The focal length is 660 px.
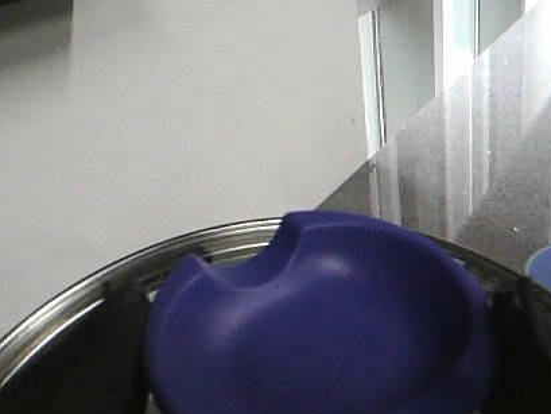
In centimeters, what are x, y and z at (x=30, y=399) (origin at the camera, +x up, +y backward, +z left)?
(-2.1, -7.9, 2.7)

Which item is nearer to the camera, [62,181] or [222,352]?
[222,352]

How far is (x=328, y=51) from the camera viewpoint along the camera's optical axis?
68.4 centimetres

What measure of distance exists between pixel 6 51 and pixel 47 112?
0.043 meters

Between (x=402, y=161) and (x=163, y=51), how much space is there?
414 millimetres

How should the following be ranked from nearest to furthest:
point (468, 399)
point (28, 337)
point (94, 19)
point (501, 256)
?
point (468, 399) → point (28, 337) → point (94, 19) → point (501, 256)

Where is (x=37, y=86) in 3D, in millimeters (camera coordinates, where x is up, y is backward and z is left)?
(69, -388, 136)

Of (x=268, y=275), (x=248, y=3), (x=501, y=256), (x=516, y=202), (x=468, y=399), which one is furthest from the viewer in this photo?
(x=516, y=202)

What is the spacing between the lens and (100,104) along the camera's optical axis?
429mm

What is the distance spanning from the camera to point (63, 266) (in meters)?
0.436

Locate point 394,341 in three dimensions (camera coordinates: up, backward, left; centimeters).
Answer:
(-2.2, -11.2, -2.0)

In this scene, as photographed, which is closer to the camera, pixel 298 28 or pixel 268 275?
pixel 268 275

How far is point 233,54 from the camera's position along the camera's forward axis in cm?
54.2

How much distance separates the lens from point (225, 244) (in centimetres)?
21.8

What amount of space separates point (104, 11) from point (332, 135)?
356mm

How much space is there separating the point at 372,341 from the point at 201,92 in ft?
1.389

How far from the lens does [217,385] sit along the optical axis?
0.105m

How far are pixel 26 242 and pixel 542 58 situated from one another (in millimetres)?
977

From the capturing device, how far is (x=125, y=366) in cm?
9.7

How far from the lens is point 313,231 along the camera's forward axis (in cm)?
12.5

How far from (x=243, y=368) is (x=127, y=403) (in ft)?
0.061

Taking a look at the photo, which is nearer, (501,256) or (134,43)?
(134,43)

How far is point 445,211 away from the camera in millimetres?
700
